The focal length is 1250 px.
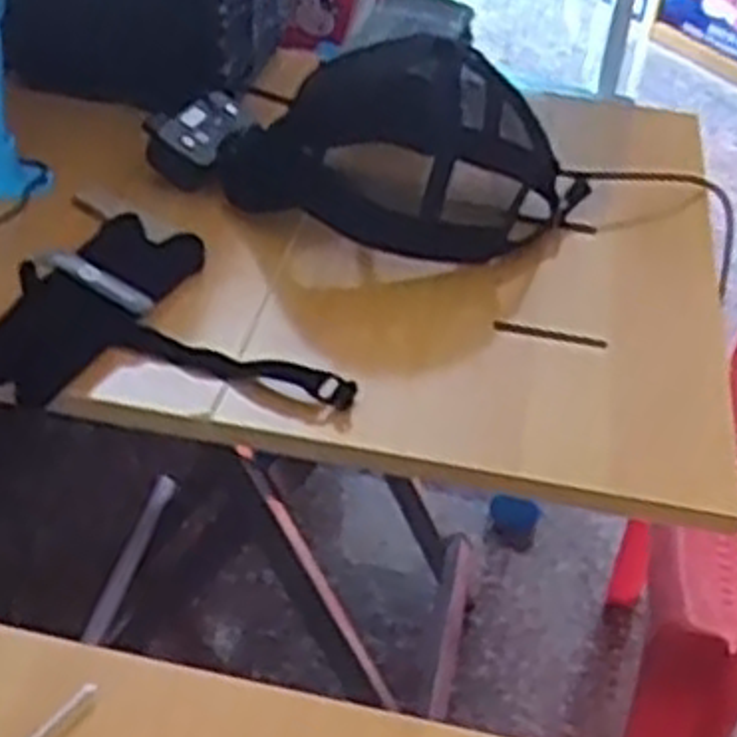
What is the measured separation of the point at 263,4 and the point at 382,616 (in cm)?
64.2

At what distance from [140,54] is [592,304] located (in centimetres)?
46.1

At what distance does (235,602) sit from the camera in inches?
53.08

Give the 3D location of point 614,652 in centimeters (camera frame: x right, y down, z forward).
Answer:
(28.3, 32.6, 142.2)

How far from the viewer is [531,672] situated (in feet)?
4.30

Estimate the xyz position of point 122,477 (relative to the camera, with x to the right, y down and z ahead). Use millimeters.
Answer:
(-286, 127, 1442)

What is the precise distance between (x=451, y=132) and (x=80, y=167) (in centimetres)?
27.7

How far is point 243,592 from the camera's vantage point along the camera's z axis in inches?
52.96

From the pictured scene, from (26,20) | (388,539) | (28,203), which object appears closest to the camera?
(28,203)

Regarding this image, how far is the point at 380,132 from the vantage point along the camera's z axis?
0.98m

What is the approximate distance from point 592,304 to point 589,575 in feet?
2.11

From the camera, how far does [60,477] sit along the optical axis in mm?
1430

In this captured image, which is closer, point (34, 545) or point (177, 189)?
point (177, 189)

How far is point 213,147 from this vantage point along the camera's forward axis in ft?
3.08

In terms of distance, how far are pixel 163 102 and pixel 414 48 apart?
302 mm

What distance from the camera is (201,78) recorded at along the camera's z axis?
1067 millimetres

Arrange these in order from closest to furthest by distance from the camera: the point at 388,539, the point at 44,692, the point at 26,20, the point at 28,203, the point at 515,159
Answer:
the point at 44,692 < the point at 28,203 < the point at 515,159 < the point at 26,20 < the point at 388,539

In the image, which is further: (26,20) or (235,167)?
(26,20)

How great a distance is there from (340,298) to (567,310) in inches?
6.65

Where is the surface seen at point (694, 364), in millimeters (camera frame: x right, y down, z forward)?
(215, -2, 833)

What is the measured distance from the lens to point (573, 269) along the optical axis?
948mm

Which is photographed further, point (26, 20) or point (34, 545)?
point (34, 545)

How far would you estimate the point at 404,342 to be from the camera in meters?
0.94
